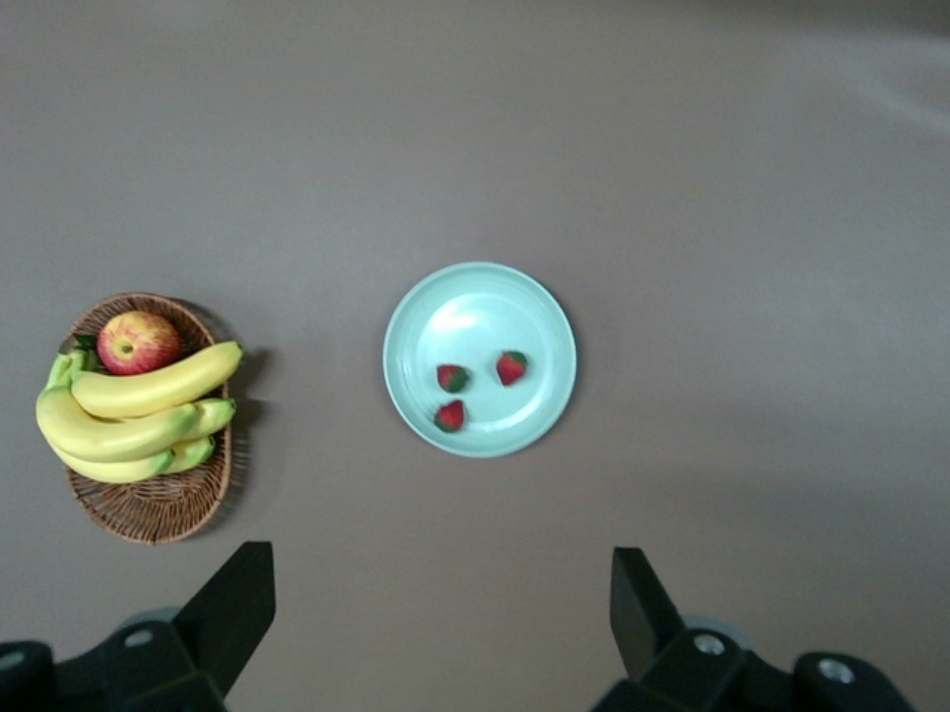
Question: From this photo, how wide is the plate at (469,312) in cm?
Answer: 19.9 cm.

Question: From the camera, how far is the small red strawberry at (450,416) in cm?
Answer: 59.4 cm.

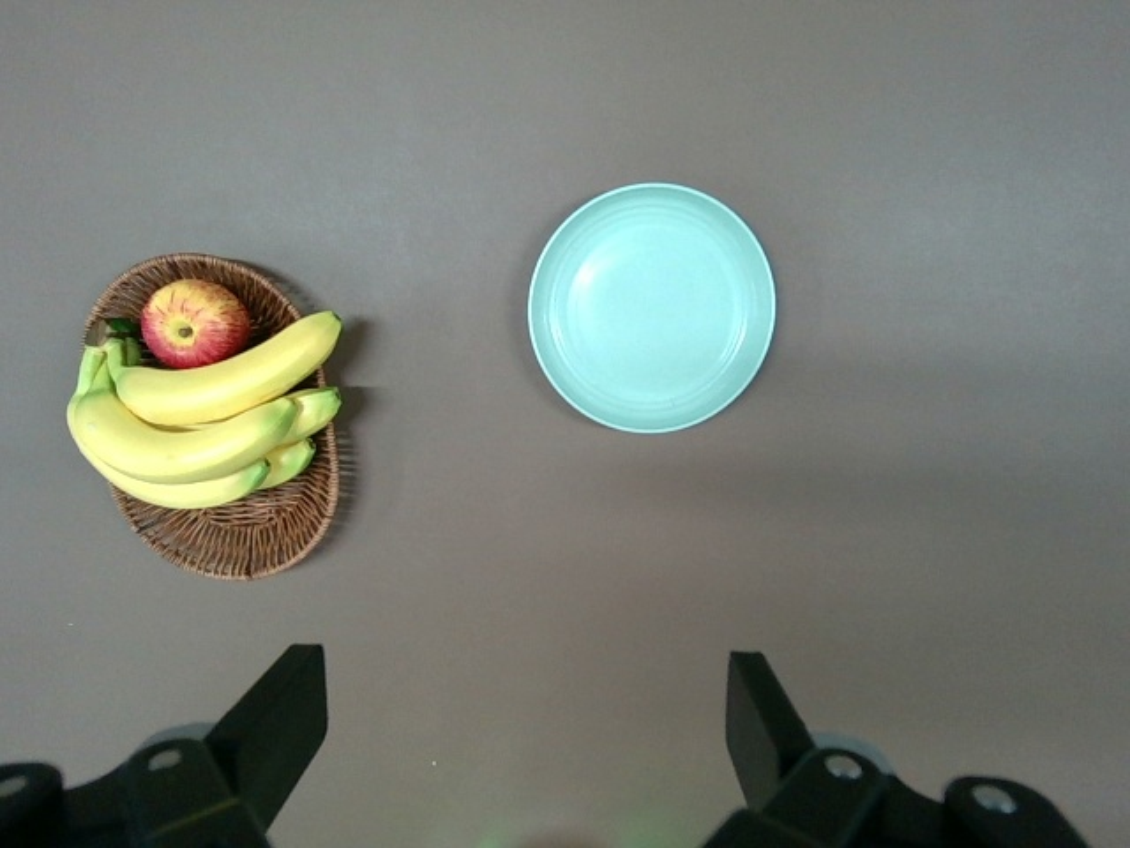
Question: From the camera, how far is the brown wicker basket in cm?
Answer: 61.0 cm.

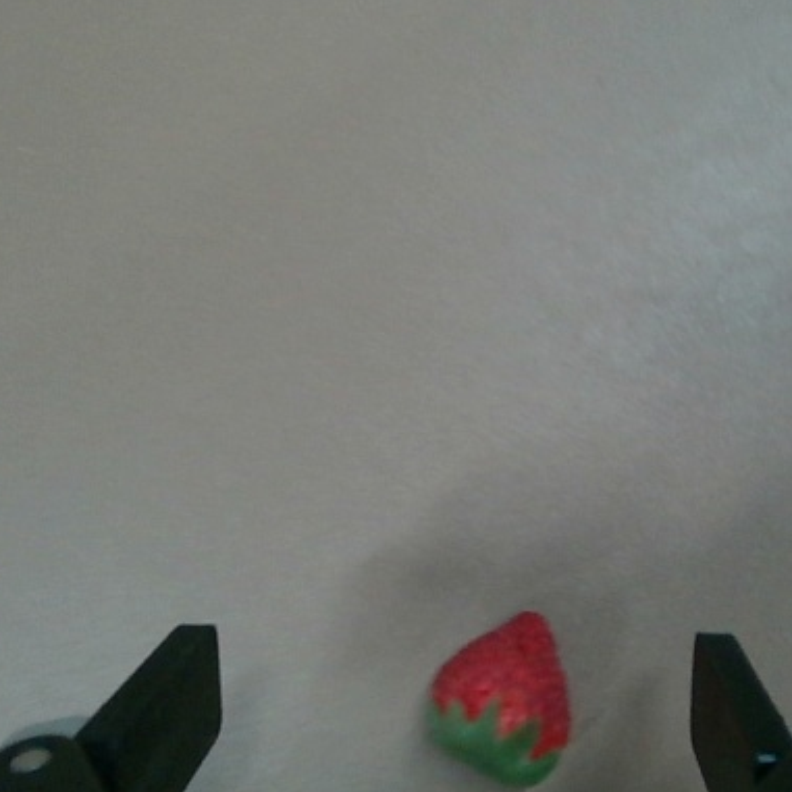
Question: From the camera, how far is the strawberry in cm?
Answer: 17.6 cm.

